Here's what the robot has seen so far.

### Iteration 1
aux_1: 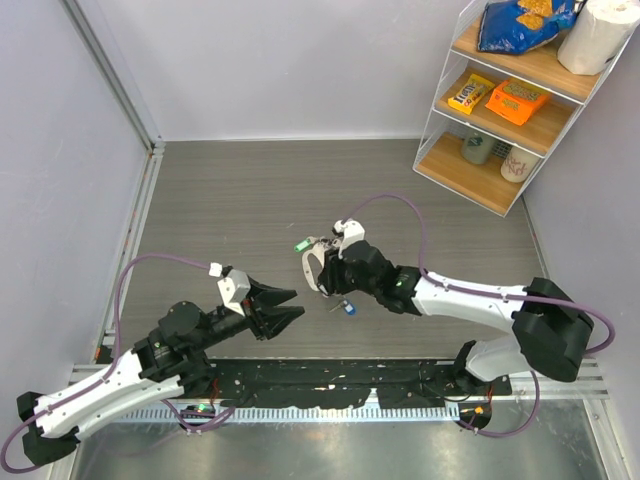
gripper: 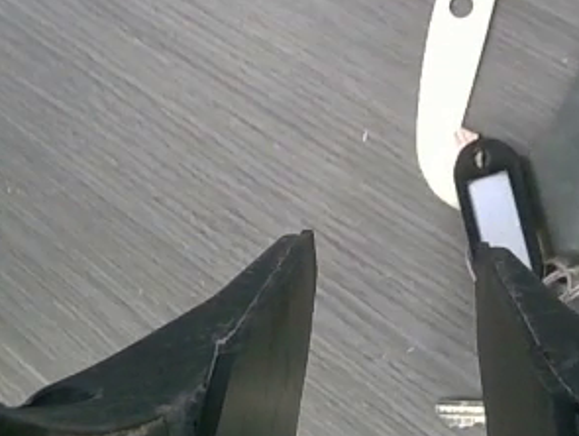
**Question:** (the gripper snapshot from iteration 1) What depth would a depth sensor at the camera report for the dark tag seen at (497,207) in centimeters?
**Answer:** 22.1 cm.


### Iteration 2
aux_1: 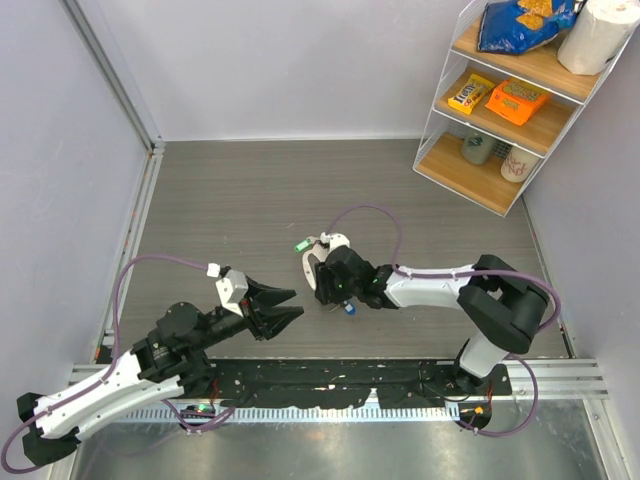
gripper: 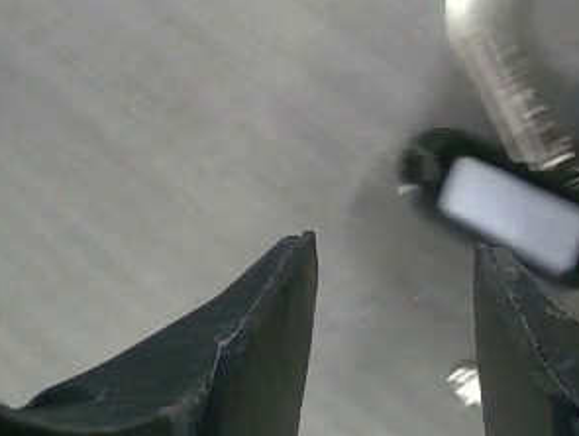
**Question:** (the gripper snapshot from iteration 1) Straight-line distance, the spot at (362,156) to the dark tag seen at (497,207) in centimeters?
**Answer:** 4.9 cm.

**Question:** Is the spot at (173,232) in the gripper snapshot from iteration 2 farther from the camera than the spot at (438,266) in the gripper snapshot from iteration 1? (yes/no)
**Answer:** No.

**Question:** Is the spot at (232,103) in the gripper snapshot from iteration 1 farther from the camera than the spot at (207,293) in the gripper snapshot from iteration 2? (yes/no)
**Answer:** Yes.

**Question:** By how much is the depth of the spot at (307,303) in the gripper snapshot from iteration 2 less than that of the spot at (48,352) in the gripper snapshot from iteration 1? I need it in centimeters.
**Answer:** 16.8 cm.

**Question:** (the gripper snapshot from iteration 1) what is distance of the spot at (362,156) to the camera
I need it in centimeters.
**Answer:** 24.7 cm.

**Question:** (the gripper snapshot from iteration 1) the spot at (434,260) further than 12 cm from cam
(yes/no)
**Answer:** Yes.

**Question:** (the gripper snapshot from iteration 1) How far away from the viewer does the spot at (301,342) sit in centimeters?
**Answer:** 14.2 cm.

